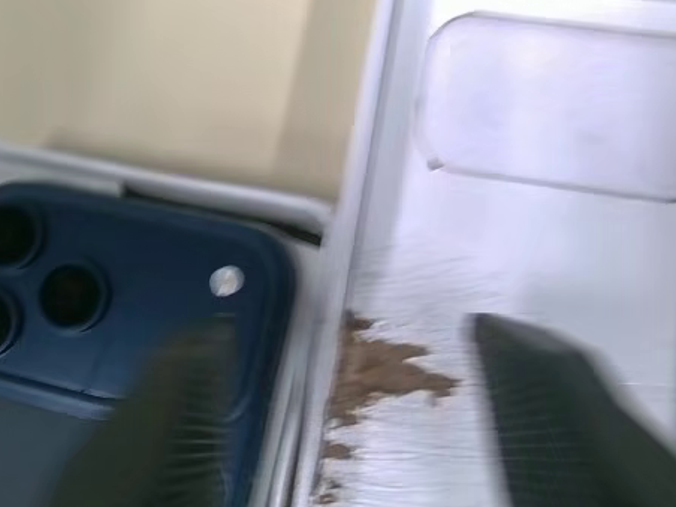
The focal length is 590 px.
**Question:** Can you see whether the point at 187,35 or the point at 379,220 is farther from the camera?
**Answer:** the point at 187,35

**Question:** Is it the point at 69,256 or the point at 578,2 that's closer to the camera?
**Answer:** the point at 69,256

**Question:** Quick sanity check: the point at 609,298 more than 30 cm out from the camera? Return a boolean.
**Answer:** false

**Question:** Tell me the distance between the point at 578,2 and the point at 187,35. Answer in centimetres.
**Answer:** 11.1 cm

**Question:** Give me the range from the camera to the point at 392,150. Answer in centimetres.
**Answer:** 15.7 cm

